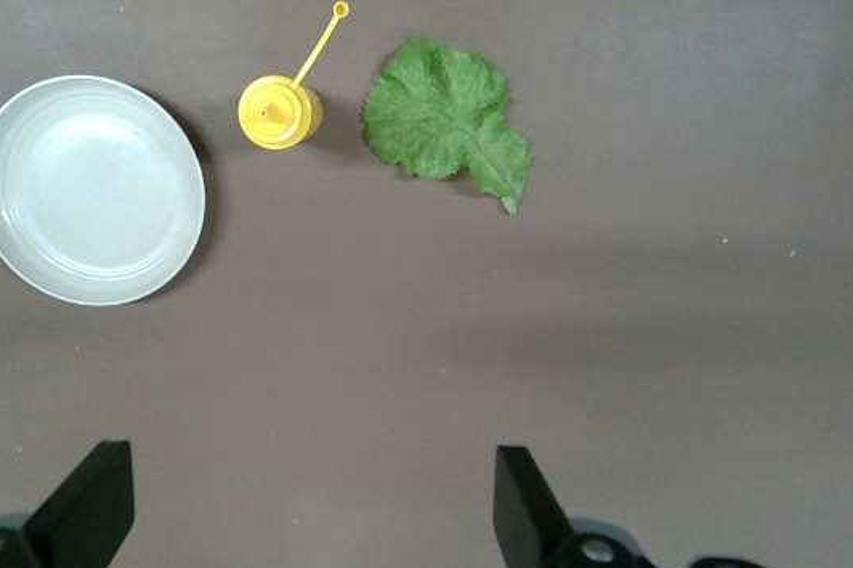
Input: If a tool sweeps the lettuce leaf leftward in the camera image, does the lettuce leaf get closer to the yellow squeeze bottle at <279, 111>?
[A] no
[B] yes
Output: B
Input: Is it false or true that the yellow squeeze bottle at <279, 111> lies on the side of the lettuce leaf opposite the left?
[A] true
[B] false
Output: B
